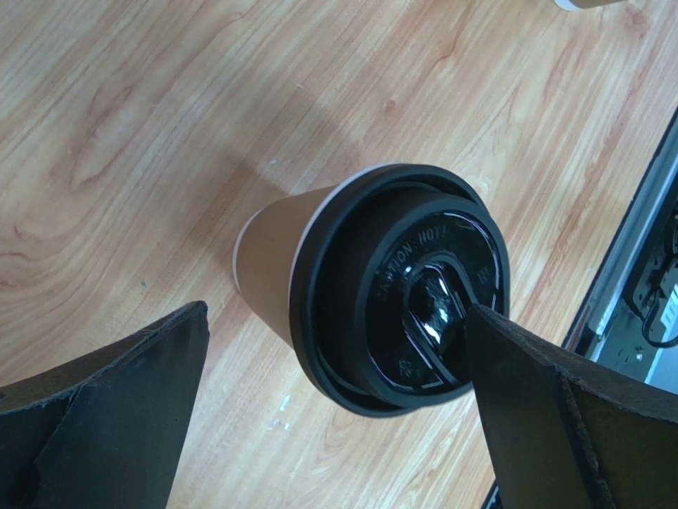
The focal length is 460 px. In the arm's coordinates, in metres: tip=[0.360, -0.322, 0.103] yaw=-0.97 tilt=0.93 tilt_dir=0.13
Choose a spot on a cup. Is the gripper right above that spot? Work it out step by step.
Cup: pixel (371, 256)
Where the gripper would land: (336, 317)
Gap right in the picture ≈ 0.001 m
Gap up in the picture ≈ 0.021 m
Picture right, in the arm's axes = (cos(yaw), sin(yaw)) = (cos(-0.97), sin(-0.97)) = (0.565, -0.825)
Picture up, in the arm's axes = (-sin(yaw), cos(yaw)) = (0.825, 0.565)
Move = gap right · picture right + gap up · picture up = 0.001 · (0.565, -0.825) + 0.021 · (0.825, 0.565) = (0.018, 0.011) m
Goal = tip + move = (0.360, -0.322) + (0.018, 0.011) = (0.378, -0.311) m
Length of the move = √(0.018² + 0.011²) = 0.021 m
Lined up (within 0.02 m)? 0.021 ≥ 0.02, so no
